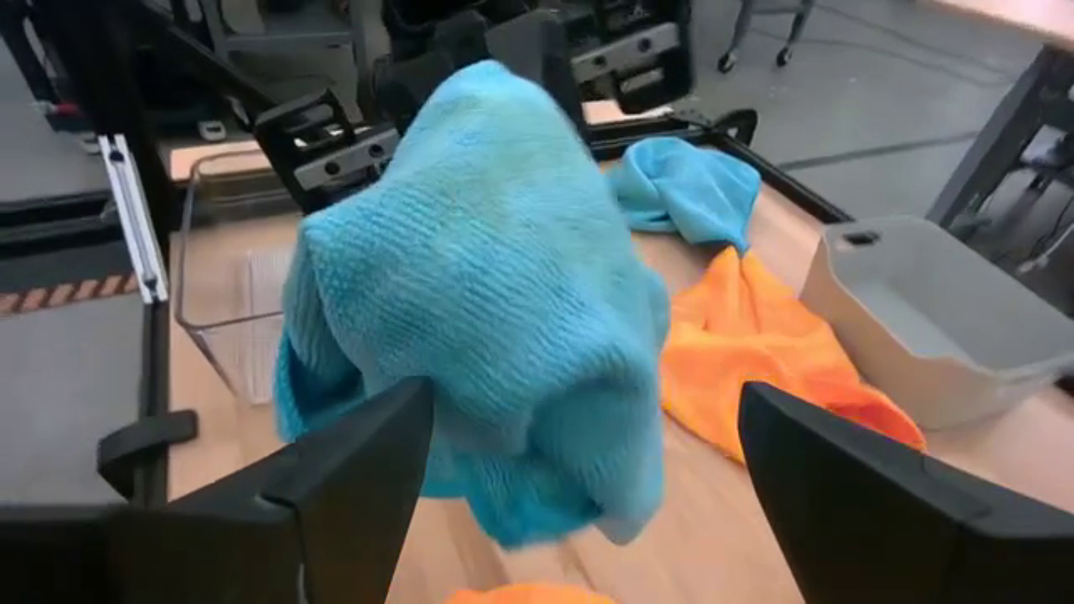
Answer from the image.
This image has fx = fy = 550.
**Question:** Can you confirm whether the cloth located at 688,190 is narrower than 30 cm?
**Answer:** yes

**Question:** Toward the orange microfiber towel located at 777,344, how far does the cloth located at 688,190 need to go in each camera direction: left/right, up/down, forward/back? I need it in centimeters.
**Answer:** 2.6 to the right, 16.5 down and 17.4 back

